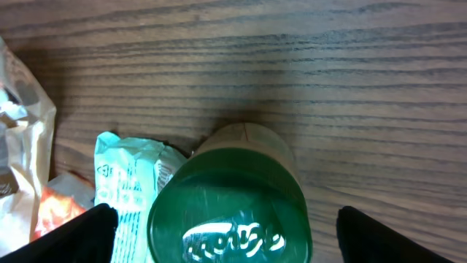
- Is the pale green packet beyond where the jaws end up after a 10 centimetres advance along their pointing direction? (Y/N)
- N
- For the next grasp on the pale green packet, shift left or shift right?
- Left
